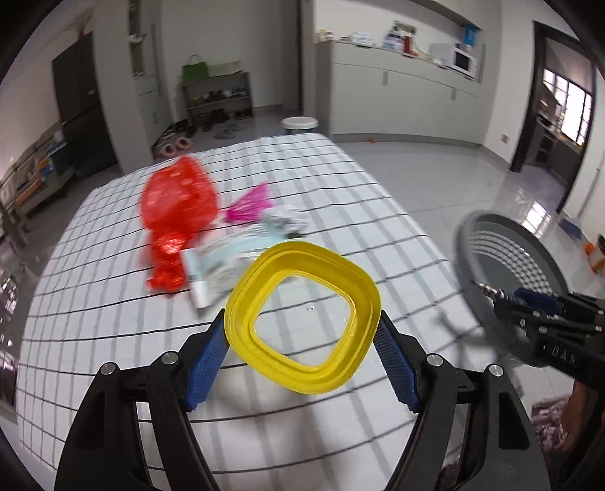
Comparing the checked tablecloth at [113, 321] with point [195, 433], the object at greater depth is the checked tablecloth at [113, 321].
Of point [133, 343] and point [173, 113], the lower depth value goes to point [133, 343].
In camera coordinates, point [158, 224] has a depth of 21.7 centimeters.
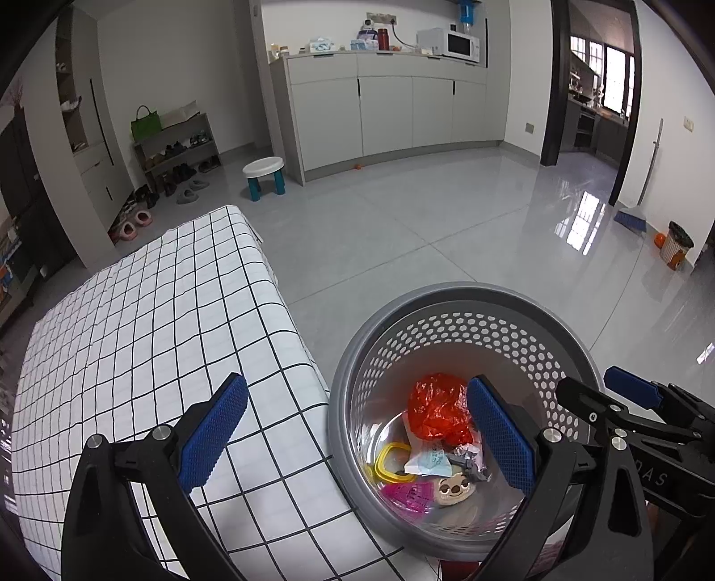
Comparing point [385, 174] with the checked tabletop at [148, 322], the object at greater depth is point [385, 174].
Of point [175, 100] and point [161, 243], the lower depth value goes to point [161, 243].
In camera coordinates, point [326, 477] has a depth of 17.8 centimeters.
